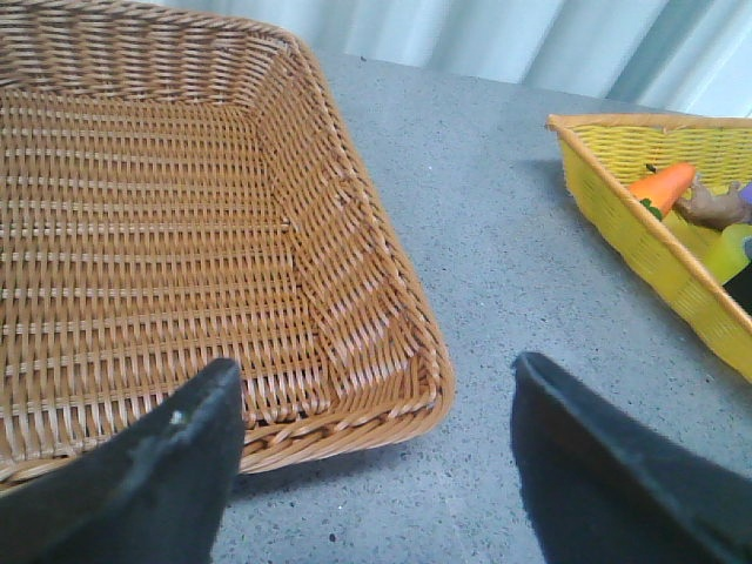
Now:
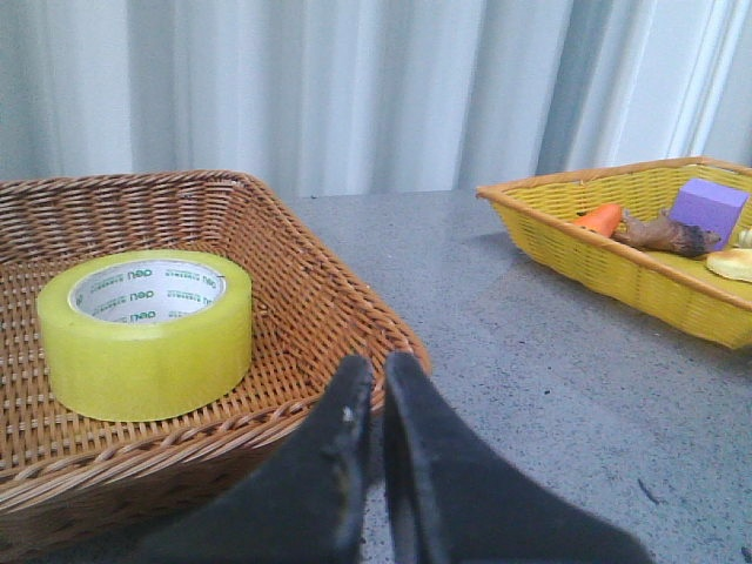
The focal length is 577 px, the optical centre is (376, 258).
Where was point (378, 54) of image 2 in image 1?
out of view
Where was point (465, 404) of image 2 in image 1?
[469, 387]
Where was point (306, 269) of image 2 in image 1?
[341, 199]
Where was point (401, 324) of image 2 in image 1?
[432, 325]
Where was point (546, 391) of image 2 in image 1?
hidden
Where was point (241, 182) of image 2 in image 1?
[288, 47]
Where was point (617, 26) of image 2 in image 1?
out of view
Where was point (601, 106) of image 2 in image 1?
[715, 26]
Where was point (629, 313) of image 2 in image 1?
[660, 304]
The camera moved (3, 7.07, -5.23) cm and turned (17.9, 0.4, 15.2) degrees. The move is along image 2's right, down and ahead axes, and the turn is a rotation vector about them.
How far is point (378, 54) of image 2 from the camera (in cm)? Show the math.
In image 1: out of view, so can't triangulate
Depth by eye ≈ 69.1 cm
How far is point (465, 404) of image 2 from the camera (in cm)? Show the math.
In image 1: (469, 387)
Lens distortion: small
Corrected for the turn = (469, 387) rotated by (-17.9, -0.4, -15.2) degrees = (536, 561)
Parallax in y = 561 - 404 = 157 px
Pixels from centre = 561 - 258 = 303 px
Depth = (focal length · move down - pixels from centre · move ahead) / parallax = (577 · 7.07 - 303 · (-5.23)) / 157 = (4079.39 - (-1584.69)) / 157 = 5664.08 / 157 = 36.1 cm
